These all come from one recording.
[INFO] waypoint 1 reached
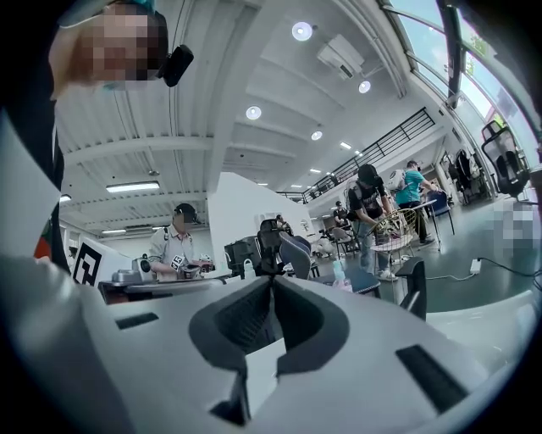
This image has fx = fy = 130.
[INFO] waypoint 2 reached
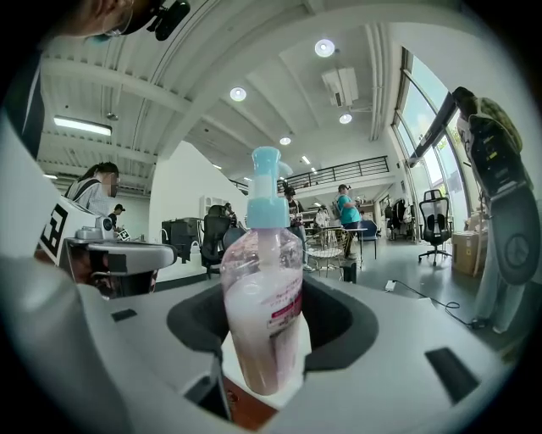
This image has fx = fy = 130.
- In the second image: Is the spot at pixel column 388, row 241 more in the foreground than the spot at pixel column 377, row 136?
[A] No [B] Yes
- B
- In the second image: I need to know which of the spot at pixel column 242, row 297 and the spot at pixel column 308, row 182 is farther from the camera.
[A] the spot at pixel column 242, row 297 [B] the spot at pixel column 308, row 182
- B
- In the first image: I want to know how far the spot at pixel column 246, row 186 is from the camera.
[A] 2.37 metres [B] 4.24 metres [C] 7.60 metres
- B
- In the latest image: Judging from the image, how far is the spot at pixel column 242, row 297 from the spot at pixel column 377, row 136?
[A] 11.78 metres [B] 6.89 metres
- B
